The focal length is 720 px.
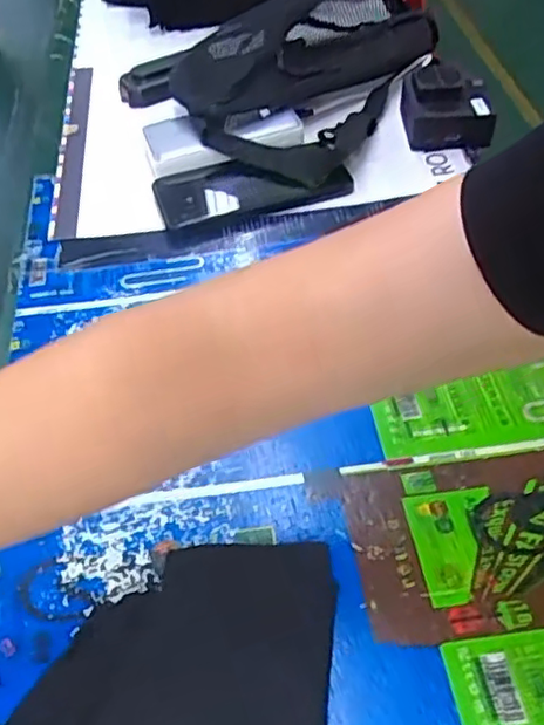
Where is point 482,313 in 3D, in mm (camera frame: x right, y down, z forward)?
(74, -17, 260)

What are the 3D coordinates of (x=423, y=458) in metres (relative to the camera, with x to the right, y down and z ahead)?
(0.089, 0.057, 0.428)

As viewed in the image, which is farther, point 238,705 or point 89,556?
point 89,556

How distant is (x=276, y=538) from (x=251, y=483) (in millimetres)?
38

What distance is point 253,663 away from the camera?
35.2cm

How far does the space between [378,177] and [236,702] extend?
0.426 meters

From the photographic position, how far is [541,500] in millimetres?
403

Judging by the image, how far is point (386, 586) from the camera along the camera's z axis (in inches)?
14.89

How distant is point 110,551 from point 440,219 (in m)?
0.257

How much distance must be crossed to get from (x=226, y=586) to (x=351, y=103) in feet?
1.565

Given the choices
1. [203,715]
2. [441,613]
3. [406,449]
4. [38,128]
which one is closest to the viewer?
[203,715]

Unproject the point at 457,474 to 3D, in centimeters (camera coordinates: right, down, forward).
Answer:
(10.6, 6.5, 41.9)

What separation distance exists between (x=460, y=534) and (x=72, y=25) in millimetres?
739

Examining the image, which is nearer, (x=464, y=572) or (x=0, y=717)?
(x=0, y=717)

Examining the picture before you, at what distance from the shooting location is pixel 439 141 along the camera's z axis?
619 millimetres

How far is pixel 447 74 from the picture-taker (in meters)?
0.624

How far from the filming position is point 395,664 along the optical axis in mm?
353

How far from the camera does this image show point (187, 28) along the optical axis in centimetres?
80.1

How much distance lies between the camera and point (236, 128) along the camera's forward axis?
0.625 metres

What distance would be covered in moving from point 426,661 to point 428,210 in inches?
8.64

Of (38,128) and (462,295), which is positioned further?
(38,128)

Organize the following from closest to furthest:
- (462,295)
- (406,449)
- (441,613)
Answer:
(462,295) → (441,613) → (406,449)

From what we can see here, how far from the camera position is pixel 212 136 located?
2.039ft
